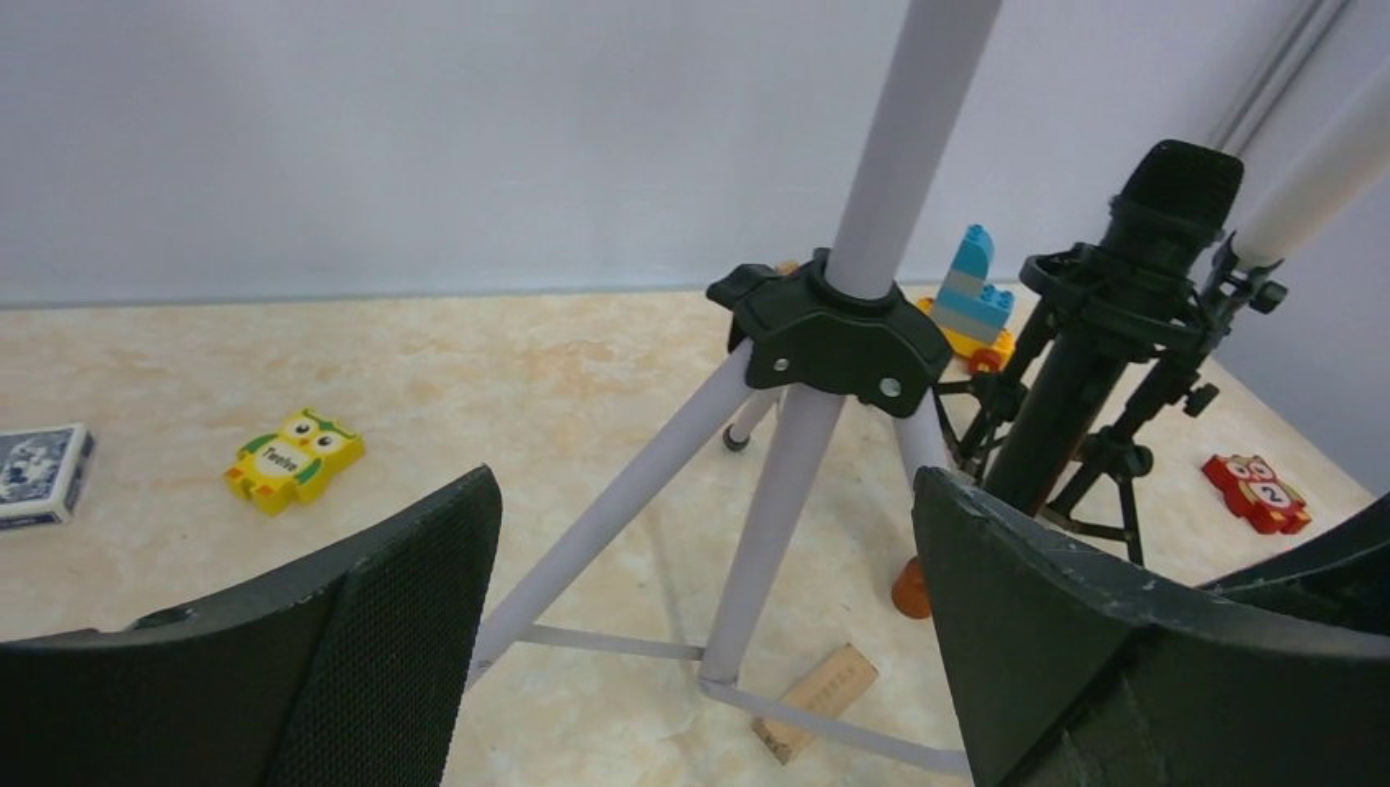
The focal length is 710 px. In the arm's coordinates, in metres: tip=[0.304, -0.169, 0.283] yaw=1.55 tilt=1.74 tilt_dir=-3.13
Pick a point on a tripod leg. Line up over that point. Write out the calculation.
Tripod leg: at (808, 418)
Spot straight below the gripper: below the image
Offset right in the image ≈ 0.039 m
Offset up in the image ≈ 0.067 m
Image right, in the arm's axes = (cos(yaw), sin(yaw)) = (cos(1.55), sin(1.55)) = (0.021, 1.000)
Image up, in the arm's axes = (-sin(yaw), cos(yaw)) = (-1.000, 0.021)
Move = offset right * image right + offset up * image up = 0.039 * (0.021, 1.000) + 0.067 * (-1.000, 0.021) = (-0.066, 0.040) m
New position = tip + move = (0.304, -0.169) + (-0.066, 0.040) = (0.238, -0.129) m
Distance to move = sqrt((-0.066)^2 + 0.040^2) = 0.077 m
Lined up already (within 0.02 m)? 0.077 >= 0.02, so no
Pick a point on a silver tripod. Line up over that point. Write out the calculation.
Silver tripod: at (933, 102)
Spot straight below the gripper: below the image
Offset right in the image ≈ 0.043 m
Offset up in the image ≈ 0.065 m
Image right, in the arm's axes = (cos(yaw), sin(yaw)) = (cos(1.55), sin(1.55)) = (0.021, 1.000)
Image up, in the arm's axes = (-sin(yaw), cos(yaw)) = (-1.000, 0.021)
Move = offset right * image right + offset up * image up = 0.043 * (0.021, 1.000) + 0.065 * (-1.000, 0.021) = (-0.064, 0.044) m
New position = tip + move = (0.304, -0.169) + (-0.064, 0.044) = (0.240, -0.125) m
Distance to move = sqrt((-0.064)^2 + 0.044^2) = 0.078 m
Lined up already (within 0.02 m)? 0.078 >= 0.02, so no
